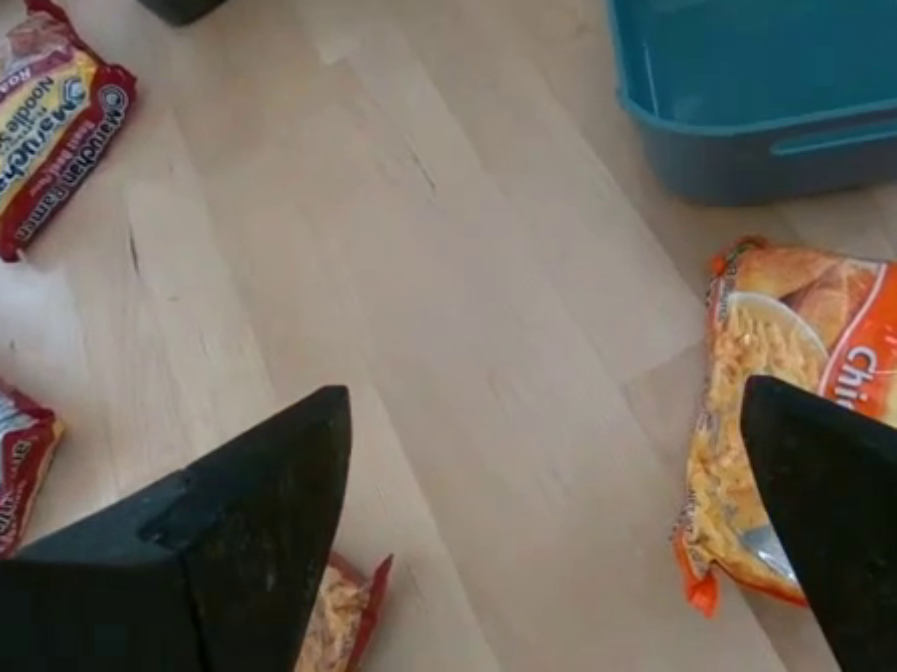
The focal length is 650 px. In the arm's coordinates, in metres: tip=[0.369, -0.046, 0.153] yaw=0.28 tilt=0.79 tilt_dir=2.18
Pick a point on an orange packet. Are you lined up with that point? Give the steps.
Orange packet: at (871, 384)
Spot straight below the gripper: (633, 508)
Error right in the image: about 0.082 m
Error up in the image: about 0.034 m
Image right, in the arm's axes = (cos(yaw), sin(yaw)) = (cos(0.28), sin(0.28)) = (0.961, 0.276)
Image up, in the arm's axes = (-sin(yaw), cos(yaw)) = (-0.276, 0.961)
Move = error right * image right + error up * image up = 0.082 * (0.961, 0.276) + 0.034 * (-0.276, 0.961) = (0.069, 0.055) m
Target = tip + move = (0.369, -0.046) + (0.069, 0.055) = (0.438, 0.009) m
Distance to move = sqrt(0.069^2 + 0.055^2) = 0.088 m
Lined up (within 0.02 m)? 0.088 >= 0.02, so no
